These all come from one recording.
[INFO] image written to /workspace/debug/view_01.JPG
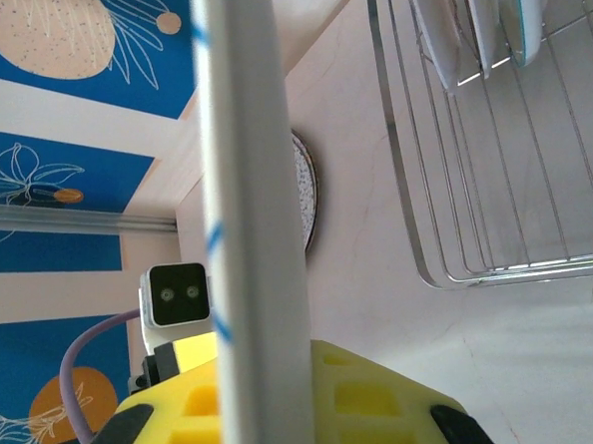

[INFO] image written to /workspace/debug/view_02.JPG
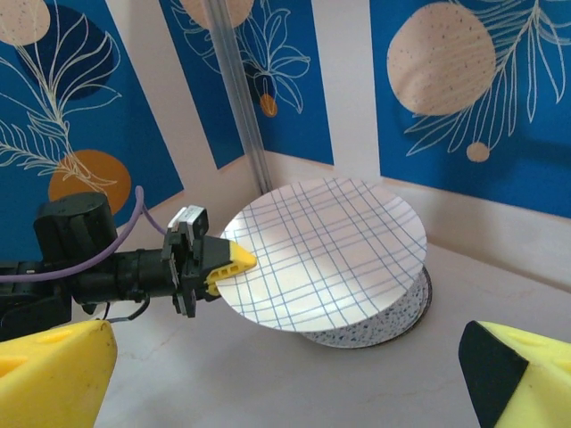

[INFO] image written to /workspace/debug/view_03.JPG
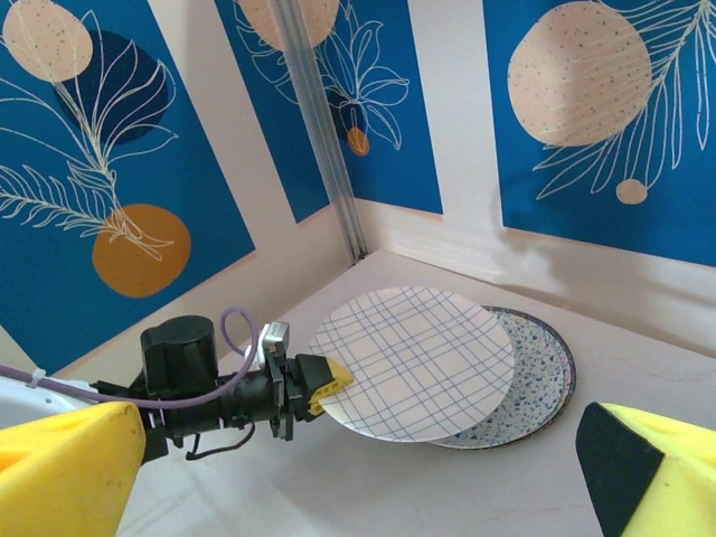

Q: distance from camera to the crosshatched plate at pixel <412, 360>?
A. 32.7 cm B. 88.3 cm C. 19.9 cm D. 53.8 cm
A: D. 53.8 cm
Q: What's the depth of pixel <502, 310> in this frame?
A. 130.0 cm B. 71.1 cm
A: B. 71.1 cm
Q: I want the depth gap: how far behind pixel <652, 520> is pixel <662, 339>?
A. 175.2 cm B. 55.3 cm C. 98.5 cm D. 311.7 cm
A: B. 55.3 cm
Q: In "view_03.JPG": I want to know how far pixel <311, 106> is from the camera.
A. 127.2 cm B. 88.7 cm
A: B. 88.7 cm
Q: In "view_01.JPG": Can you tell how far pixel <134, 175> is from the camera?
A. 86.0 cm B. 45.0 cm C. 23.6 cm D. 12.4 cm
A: A. 86.0 cm
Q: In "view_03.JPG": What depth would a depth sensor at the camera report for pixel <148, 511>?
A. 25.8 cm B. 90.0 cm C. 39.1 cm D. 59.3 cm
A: D. 59.3 cm
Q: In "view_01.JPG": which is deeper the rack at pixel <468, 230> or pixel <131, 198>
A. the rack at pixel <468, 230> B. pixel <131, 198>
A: B. pixel <131, 198>
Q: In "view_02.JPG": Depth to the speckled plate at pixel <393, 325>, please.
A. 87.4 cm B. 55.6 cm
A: B. 55.6 cm
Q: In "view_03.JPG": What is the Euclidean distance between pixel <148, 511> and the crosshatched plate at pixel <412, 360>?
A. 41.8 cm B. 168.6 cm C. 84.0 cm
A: A. 41.8 cm
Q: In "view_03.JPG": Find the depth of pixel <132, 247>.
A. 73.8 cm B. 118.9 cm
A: A. 73.8 cm
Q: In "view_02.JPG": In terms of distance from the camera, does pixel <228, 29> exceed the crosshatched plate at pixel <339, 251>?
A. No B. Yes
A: B. Yes
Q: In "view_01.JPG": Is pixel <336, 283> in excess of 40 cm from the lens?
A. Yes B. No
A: A. Yes
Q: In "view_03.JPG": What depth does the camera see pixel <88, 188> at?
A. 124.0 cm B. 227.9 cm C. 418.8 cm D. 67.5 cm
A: D. 67.5 cm
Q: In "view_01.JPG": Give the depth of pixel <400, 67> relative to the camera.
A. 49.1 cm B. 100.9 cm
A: A. 49.1 cm
